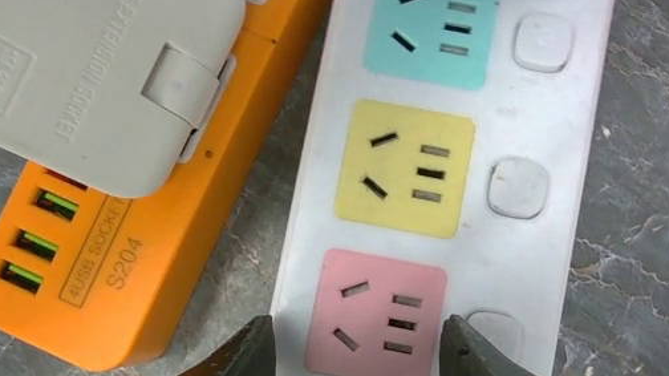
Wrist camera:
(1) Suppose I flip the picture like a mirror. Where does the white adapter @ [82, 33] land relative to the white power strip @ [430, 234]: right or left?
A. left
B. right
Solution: B. right
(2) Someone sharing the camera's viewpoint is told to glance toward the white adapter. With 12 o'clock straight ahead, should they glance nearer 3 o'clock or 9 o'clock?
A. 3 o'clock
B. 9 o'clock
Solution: B. 9 o'clock
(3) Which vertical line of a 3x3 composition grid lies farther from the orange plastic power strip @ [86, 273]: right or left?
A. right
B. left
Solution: A. right
